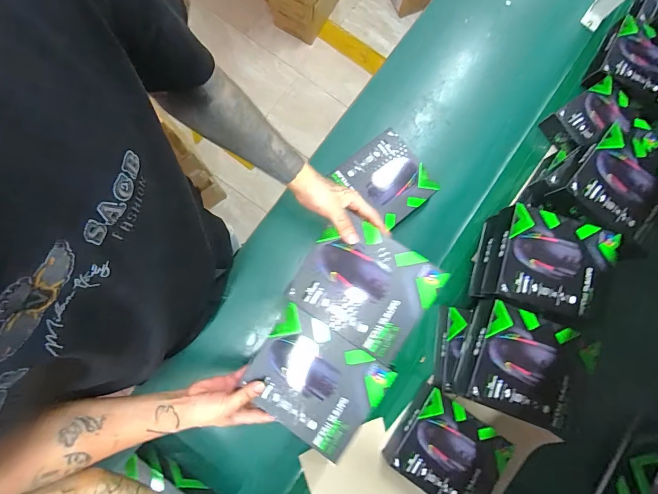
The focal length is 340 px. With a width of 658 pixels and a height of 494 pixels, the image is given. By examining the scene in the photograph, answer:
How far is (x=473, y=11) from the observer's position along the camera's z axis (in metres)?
0.765

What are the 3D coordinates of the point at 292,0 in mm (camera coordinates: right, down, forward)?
(-136, -923, 1266)

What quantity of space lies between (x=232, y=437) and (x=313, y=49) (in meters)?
1.488

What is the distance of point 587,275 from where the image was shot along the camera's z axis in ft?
1.807

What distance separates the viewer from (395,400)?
2.161 ft

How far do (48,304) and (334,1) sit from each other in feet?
5.286

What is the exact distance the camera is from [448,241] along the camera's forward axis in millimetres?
714

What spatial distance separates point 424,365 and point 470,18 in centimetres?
76.9

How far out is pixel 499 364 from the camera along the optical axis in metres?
0.521

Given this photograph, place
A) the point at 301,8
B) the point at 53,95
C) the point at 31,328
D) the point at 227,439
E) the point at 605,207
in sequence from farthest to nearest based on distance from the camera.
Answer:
the point at 301,8 → the point at 227,439 → the point at 605,207 → the point at 31,328 → the point at 53,95

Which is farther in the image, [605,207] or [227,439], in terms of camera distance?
[227,439]

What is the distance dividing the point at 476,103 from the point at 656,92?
14.60 inches

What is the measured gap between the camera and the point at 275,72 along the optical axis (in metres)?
1.482

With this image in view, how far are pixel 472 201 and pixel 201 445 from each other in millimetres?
715

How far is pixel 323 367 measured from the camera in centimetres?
49.3

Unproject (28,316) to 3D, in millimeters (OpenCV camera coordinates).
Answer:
(-199, 46, 225)

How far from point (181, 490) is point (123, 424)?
0.224m

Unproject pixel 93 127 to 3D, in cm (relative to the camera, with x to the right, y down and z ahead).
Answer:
(-14.6, -7.4, 20.9)

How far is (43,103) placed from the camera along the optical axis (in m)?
0.181

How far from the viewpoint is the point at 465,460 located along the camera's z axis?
1.953 ft

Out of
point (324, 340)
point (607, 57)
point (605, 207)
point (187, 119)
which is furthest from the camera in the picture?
point (607, 57)

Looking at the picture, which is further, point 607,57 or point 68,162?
point 607,57

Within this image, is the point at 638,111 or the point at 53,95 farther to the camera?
the point at 638,111
